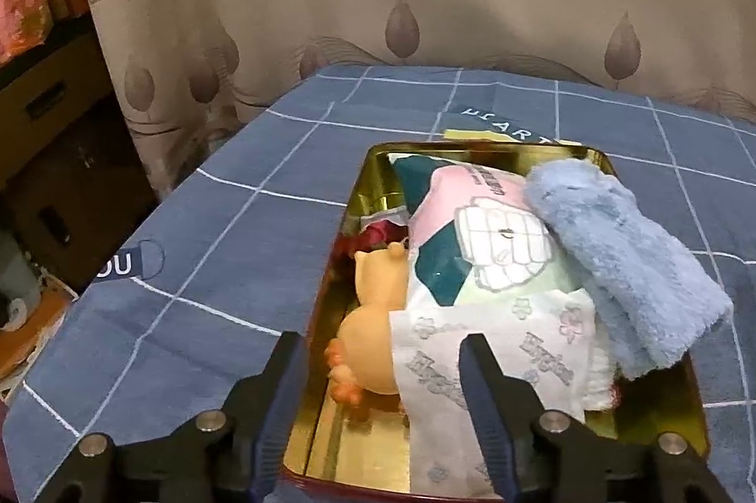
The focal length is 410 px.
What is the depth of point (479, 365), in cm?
9.9
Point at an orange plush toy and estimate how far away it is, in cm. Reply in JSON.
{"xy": [360, 350], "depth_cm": 17.7}
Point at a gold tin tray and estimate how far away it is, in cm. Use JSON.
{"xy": [353, 453], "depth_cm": 17.7}
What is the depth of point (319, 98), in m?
0.479
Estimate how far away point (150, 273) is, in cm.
28.3
